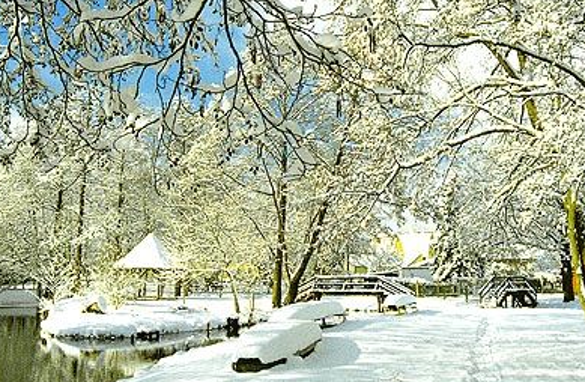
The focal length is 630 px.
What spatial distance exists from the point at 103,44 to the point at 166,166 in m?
1.01

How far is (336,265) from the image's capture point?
2718cm

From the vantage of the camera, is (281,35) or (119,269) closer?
(281,35)

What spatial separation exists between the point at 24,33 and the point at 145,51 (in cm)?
82

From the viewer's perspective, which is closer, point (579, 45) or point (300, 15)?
point (300, 15)

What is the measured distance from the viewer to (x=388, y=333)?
14036 mm

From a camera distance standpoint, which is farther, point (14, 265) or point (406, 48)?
point (14, 265)

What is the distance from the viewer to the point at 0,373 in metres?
14.0

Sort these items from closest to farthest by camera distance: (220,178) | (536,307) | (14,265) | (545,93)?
(545,93) < (220,178) < (536,307) < (14,265)

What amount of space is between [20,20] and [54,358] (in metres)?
14.3

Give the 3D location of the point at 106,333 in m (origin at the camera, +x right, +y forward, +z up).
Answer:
(-5.99, 20.27, -4.56)

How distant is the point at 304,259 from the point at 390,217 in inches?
239

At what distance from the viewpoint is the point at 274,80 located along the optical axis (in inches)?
137

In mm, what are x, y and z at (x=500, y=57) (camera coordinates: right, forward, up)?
(3576, 10759, 2296)

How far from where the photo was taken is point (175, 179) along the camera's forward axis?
4219 mm

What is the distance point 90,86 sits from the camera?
4334 mm

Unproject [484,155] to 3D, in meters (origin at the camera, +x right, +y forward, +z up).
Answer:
(4.00, 13.03, 0.74)

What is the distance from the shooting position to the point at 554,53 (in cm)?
818

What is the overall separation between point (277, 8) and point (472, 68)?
1098 centimetres

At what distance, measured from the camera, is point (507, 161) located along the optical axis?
11.7 m

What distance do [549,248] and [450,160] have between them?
16.1 metres

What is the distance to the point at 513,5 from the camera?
659cm

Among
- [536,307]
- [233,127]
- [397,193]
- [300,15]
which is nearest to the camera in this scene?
[300,15]
